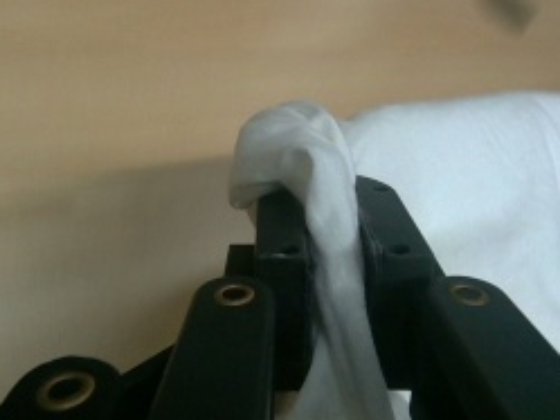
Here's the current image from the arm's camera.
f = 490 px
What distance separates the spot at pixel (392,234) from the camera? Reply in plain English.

I'd estimate 8.4 cm.

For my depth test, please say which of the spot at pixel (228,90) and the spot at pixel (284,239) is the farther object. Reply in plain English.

The spot at pixel (228,90), by depth.

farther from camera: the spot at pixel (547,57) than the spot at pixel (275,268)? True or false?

true

